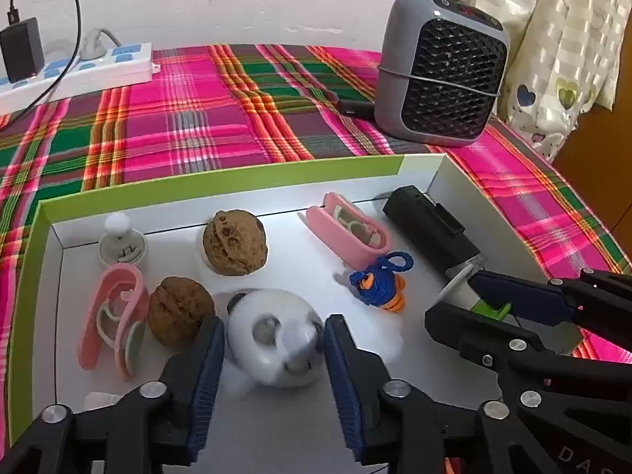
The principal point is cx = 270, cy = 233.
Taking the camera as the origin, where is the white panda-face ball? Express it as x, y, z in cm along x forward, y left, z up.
(10.8, -0.1, -3.5)

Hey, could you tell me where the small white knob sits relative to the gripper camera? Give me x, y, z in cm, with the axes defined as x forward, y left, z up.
(14.1, 6.8, -0.2)

